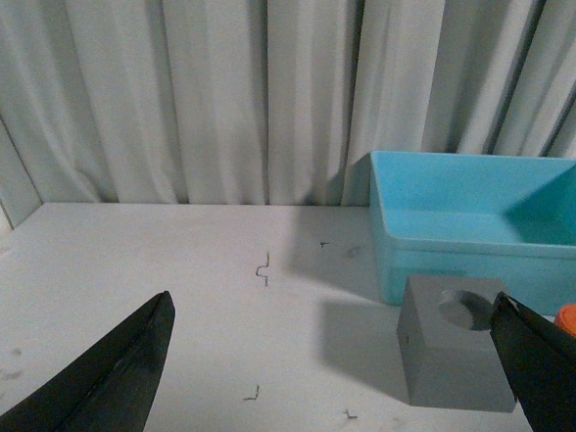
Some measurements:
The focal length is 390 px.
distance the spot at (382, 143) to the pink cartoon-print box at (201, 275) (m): not found
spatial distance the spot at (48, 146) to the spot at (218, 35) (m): 0.324
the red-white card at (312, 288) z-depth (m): red-white card not visible
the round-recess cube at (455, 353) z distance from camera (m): 0.313
